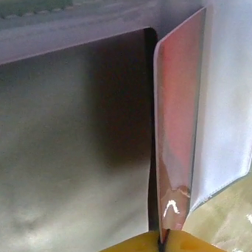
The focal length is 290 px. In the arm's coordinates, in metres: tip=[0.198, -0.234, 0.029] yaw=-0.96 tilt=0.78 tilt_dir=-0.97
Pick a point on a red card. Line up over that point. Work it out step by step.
Red card: at (178, 132)
Going straight down, the gripper lands at: (123, 198)
Offset right in the picture ≈ 0.019 m
Offset up in the picture ≈ 0.024 m
Picture right, in the arm's axes = (cos(yaw), sin(yaw)) = (cos(-0.96), sin(-0.96)) = (0.574, -0.819)
Picture up, in the arm's axes = (-sin(yaw), cos(yaw)) = (0.819, 0.574)
Move = offset right * picture right + offset up * picture up = 0.019 * (0.574, -0.819) + 0.024 * (0.819, 0.574) = (0.031, -0.002) m
New position = tip + move = (0.198, -0.234) + (0.031, -0.002) = (0.229, -0.236) m
Distance to move = sqrt(0.031^2 + (-0.002)^2) = 0.031 m
Already lined up (within 0.02 m)? 0.031 >= 0.02, so no
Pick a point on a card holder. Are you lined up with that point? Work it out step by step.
Card holder: at (12, 10)
Going straight down, the gripper lands at: (123, 198)
Offset right in the picture ≈ -0.025 m
Offset up in the picture ≈ 0.066 m
Picture right, in the arm's axes = (cos(yaw), sin(yaw)) = (cos(-0.96), sin(-0.96)) = (0.574, -0.819)
Picture up, in the arm's axes = (-sin(yaw), cos(yaw)) = (0.819, 0.574)
Move = offset right * picture right + offset up * picture up = -0.025 * (0.574, -0.819) + 0.066 * (0.819, 0.574) = (0.040, 0.058) m
New position = tip + move = (0.198, -0.234) + (0.040, 0.058) = (0.238, -0.176) m
Distance to move = sqrt(0.040^2 + 0.058^2) = 0.070 m
Lined up (within 0.02 m)? 0.070 >= 0.02, so no
